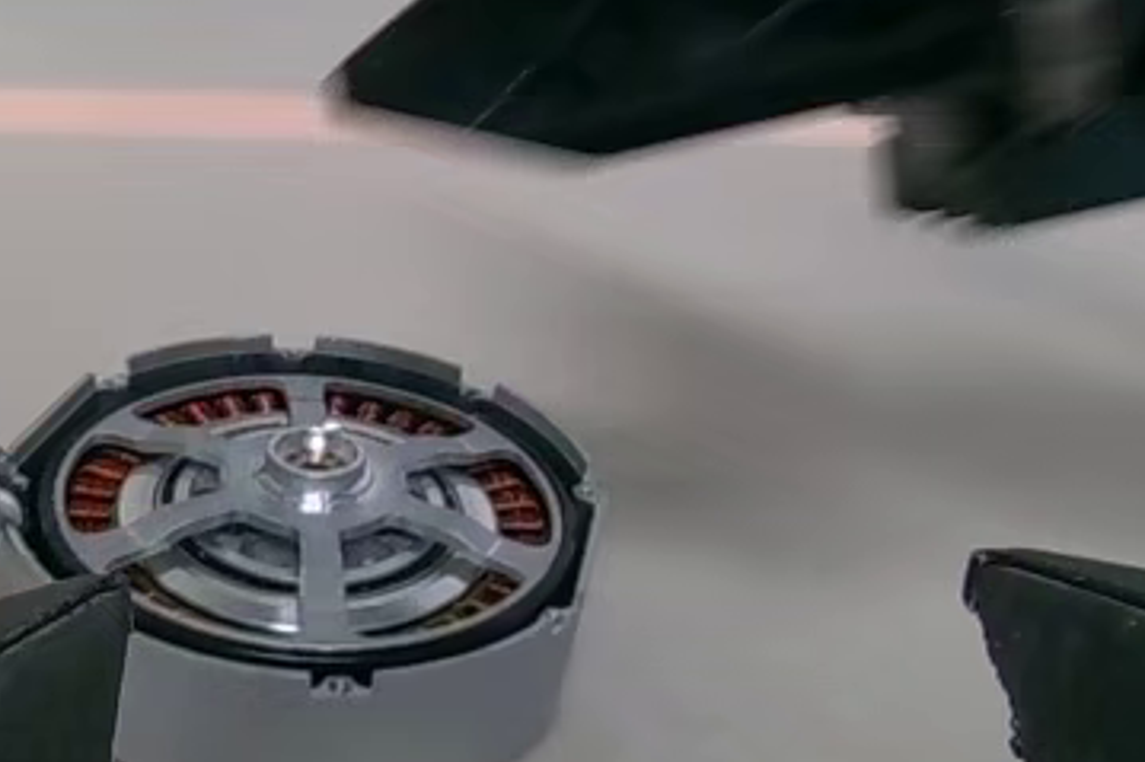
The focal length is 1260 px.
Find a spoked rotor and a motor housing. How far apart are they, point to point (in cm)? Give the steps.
Spoked rotor: at (317, 486), depth ~ 16.8 cm
Motor housing: at (317, 642), depth ~ 14.8 cm
Offset across the image ~ 1.8 cm
Depth offset = 16.8 - 14.8 = 2.0 cm
Straight-line distance = sqrt(offset across the image**2 + depth offset**2) = sqrt(1.8**2 + 2.0**2) = 2.7 cm
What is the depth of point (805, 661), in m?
0.191
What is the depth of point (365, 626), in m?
0.152
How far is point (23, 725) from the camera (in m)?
0.079
